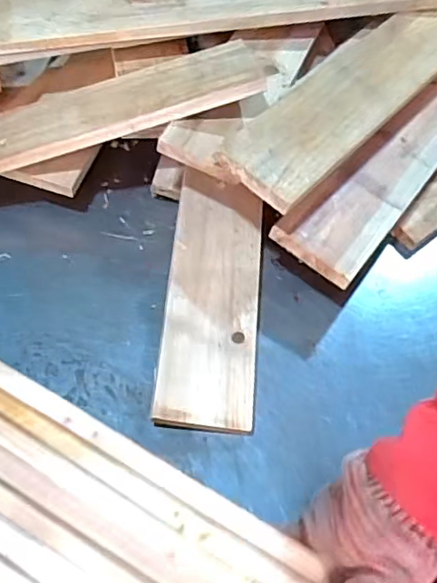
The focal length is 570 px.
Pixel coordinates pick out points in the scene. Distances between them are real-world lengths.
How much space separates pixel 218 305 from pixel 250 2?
318 millimetres

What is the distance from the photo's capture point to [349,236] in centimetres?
50.1

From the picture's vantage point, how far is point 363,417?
18.84 inches

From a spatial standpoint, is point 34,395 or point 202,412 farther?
point 202,412

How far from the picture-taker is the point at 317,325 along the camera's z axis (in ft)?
1.707

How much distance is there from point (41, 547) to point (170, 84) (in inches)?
14.95

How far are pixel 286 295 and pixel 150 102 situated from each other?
214 millimetres

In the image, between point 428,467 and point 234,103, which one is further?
point 234,103

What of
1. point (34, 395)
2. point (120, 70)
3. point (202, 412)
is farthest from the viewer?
point (120, 70)

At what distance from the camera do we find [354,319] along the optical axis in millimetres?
526

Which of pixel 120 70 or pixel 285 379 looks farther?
pixel 120 70

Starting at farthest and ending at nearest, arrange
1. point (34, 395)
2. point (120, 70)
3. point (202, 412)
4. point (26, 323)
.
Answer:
1. point (120, 70)
2. point (26, 323)
3. point (202, 412)
4. point (34, 395)

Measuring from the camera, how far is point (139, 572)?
344 mm

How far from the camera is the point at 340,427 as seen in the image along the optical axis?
473 millimetres

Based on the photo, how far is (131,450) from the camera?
0.375 m

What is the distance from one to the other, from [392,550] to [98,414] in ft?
0.781

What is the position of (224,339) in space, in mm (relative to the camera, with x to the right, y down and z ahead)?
(5, 40, 480)

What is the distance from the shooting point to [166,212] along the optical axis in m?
0.567

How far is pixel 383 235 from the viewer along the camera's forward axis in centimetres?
51.4

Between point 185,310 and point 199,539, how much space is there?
18.2 cm

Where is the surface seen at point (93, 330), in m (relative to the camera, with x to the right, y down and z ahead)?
(-0.109, 0.034, 0.500)

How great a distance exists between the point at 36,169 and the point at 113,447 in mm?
276

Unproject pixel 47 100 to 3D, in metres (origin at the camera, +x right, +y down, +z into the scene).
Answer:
(-0.165, -0.185, 0.534)
